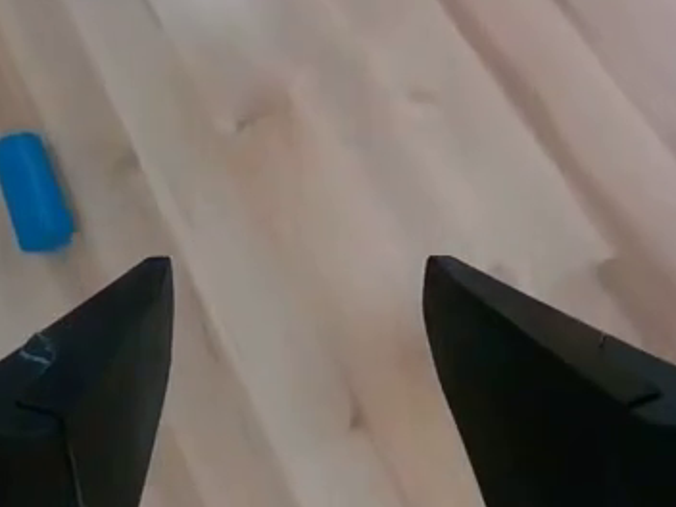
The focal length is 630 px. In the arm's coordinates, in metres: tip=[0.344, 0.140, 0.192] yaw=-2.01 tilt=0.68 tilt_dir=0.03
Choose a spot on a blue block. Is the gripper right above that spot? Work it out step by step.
Blue block: pixel (41, 217)
Where the gripper would land: (421, 316)
Offset right in the picture ≈ -0.186 m
Offset up in the picture ≈ 0.051 m
Picture right, in the arm's axes = (cos(yaw), sin(yaw)) = (cos(-2.01), sin(-2.01)) = (-0.425, -0.905)
Picture up, in the arm's axes = (-sin(yaw), cos(yaw)) = (0.905, -0.425)
Move = offset right * picture right + offset up * picture up = -0.186 * (-0.425, -0.905) + 0.051 * (0.905, -0.425) = (0.125, 0.147) m
Target = tip + move = (0.344, 0.140) + (0.125, 0.147) = (0.469, 0.287) m
Length of the move = sqrt(0.125^2 + 0.147^2) = 0.193 m
Lined up (within 0.02 m)? 0.193 >= 0.02, so no
